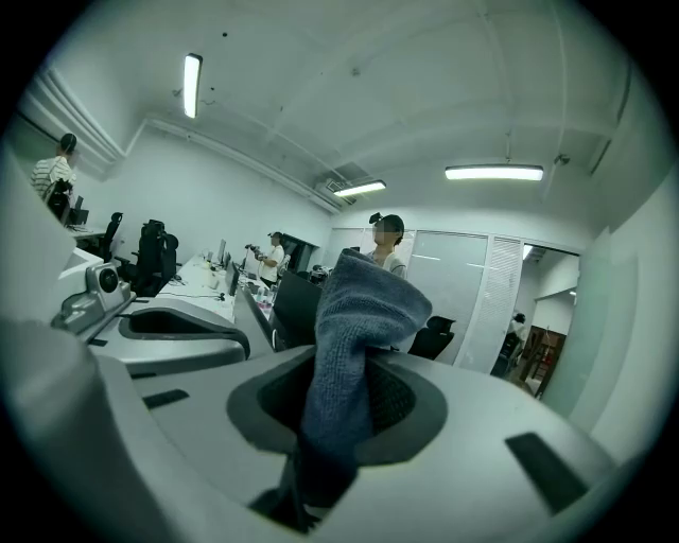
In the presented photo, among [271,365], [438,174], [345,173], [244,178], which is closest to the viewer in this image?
[271,365]

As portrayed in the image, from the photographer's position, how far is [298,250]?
438.9 centimetres

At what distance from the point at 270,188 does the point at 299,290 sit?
3492mm

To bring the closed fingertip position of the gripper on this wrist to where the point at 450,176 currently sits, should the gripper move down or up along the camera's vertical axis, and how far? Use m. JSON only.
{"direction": "up", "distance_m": 1.209}

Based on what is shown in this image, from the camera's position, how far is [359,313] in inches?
3.75

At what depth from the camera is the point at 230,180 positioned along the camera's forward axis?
2718mm

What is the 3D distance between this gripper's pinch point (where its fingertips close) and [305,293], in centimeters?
60.2

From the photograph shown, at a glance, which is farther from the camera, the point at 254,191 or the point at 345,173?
the point at 345,173

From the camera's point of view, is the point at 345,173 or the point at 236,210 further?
the point at 345,173

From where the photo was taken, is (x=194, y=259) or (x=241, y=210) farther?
(x=241, y=210)

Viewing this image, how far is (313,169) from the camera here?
362.7 cm

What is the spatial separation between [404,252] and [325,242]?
2.408 metres

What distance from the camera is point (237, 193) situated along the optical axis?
2874 millimetres

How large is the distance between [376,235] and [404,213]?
202.4 cm

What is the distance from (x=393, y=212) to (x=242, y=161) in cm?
321.8

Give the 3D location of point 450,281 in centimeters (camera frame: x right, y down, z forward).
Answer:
(165.7, 21.0, 207.5)

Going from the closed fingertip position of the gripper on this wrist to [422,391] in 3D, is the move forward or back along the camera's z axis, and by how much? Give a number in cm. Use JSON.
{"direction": "back", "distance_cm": 4.8}

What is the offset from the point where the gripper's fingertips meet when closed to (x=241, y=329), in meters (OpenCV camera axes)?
(-0.513, 0.281, 0.649)

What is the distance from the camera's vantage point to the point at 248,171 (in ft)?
9.485

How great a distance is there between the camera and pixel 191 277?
1.368 m

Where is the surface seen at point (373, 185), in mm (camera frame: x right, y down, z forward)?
(604, -1383, 2482)

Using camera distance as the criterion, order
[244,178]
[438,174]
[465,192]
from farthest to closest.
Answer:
[244,178] > [438,174] > [465,192]

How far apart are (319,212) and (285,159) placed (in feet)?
5.298

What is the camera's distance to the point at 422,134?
1728 mm

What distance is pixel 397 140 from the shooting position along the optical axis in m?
2.001

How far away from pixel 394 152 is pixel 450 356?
3507mm

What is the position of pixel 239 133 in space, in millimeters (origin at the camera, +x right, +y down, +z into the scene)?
(-2052, -2798, 2422)
